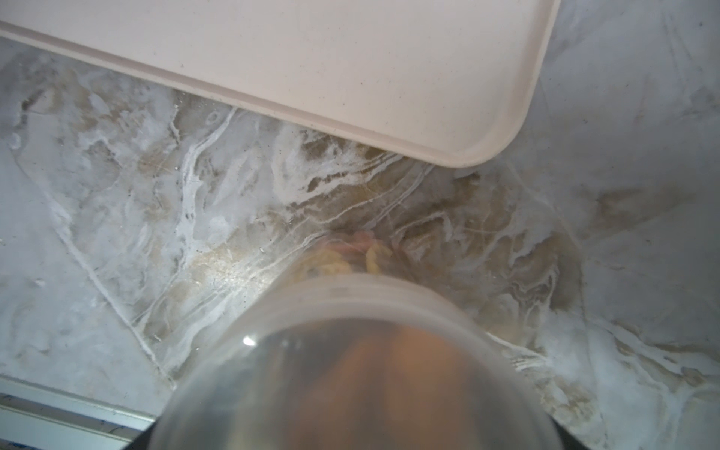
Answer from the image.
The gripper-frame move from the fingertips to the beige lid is 1.2 in to the right, 3.6 in up and 3.6 in forward.
